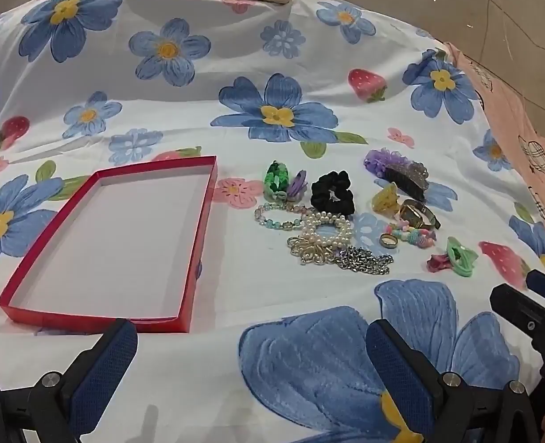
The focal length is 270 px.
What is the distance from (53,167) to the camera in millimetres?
402

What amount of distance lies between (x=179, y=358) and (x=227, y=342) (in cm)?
3.3

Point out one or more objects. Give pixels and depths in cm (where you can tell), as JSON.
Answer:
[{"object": "ring", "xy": [389, 240]}, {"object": "silver chain", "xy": [363, 260]}, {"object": "black scrunchie", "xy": [331, 192], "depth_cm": 36.3}, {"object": "watch", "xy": [419, 213]}, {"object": "shallow red tray", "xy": [202, 213], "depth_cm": 28.0}, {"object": "green hair tie", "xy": [460, 257]}]

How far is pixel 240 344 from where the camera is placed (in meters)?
0.16

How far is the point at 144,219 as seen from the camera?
320 mm

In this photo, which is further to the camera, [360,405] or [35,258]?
[35,258]

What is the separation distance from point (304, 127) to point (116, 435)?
595mm

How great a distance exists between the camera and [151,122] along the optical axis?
0.52 metres

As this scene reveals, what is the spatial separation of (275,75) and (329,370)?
636 millimetres

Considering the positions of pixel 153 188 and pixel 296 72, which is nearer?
pixel 153 188

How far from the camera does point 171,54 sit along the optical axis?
0.50 metres

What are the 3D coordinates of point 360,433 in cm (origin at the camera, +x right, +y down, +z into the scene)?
(5.9, 13.1, 12.7)

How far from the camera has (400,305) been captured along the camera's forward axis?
0.20 metres

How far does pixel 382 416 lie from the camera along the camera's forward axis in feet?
0.45

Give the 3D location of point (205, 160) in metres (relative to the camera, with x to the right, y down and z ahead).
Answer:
(-0.100, -0.094, 0.403)

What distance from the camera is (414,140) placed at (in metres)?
0.63

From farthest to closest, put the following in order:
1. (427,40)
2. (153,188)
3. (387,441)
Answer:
(427,40) > (153,188) > (387,441)

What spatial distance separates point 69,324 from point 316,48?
2.439ft
